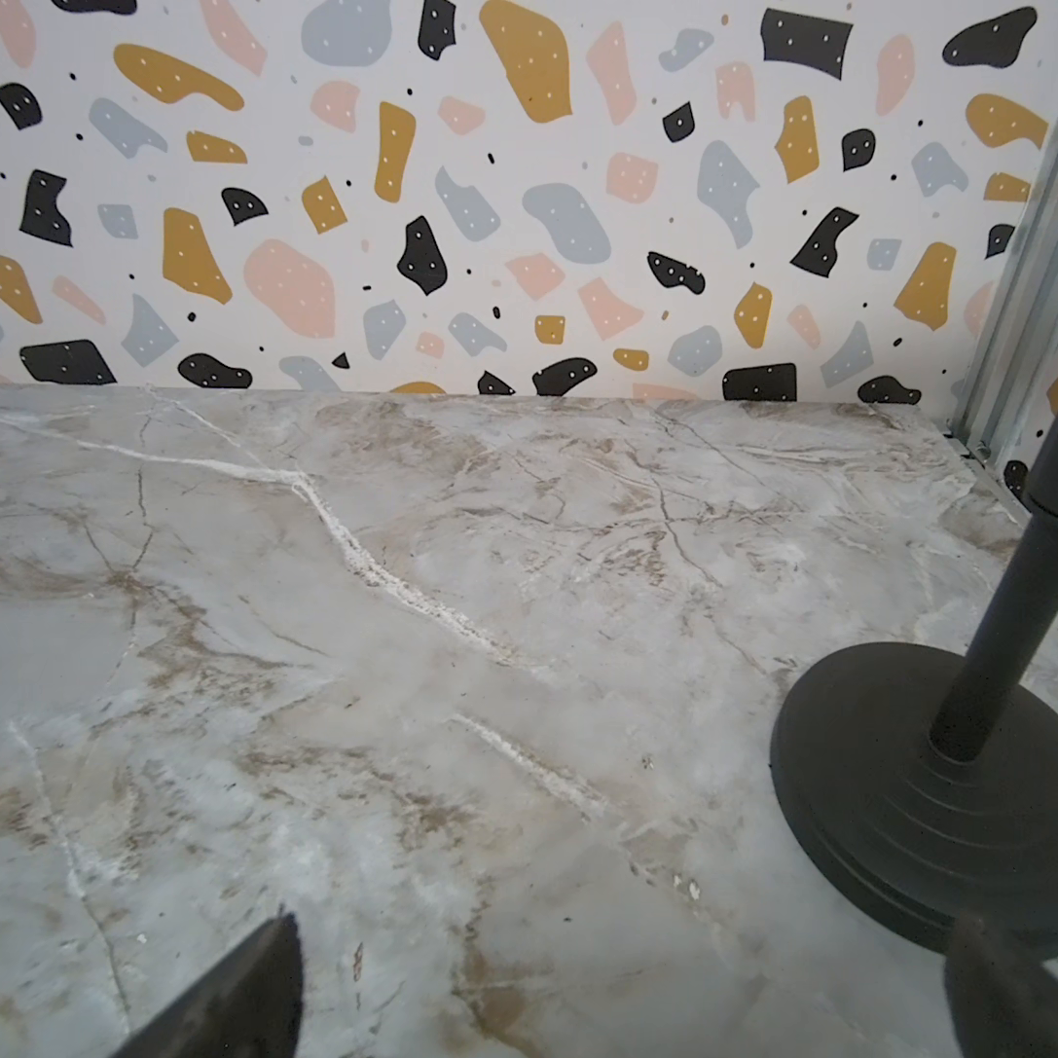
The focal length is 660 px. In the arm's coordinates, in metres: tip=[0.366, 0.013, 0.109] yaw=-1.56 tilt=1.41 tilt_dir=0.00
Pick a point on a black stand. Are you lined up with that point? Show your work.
Black stand: at (948, 800)
Going straight down, the gripper lands: below the image
Offset right in the image ~ 0.109 m
Offset up in the image ~ 0.083 m
Image right, in the arm's axes = (cos(yaw), sin(yaw)) = (cos(-1.56), sin(-1.56)) = (0.011, -1.000)
Image up, in the arm's axes = (-sin(yaw), cos(yaw)) = (1.000, 0.011)
Move = offset right * image right + offset up * image up = 0.109 * (0.011, -1.000) + 0.083 * (1.000, 0.011) = (0.084, -0.108) m
Goal = tip + move = (0.366, 0.013) + (0.084, -0.108) = (0.450, -0.095) m
Length of the move = sqrt(0.084**2 + (-0.108)**2) = 0.137 m
Lined up (within 0.02 m)? 0.137 >= 0.02, so no
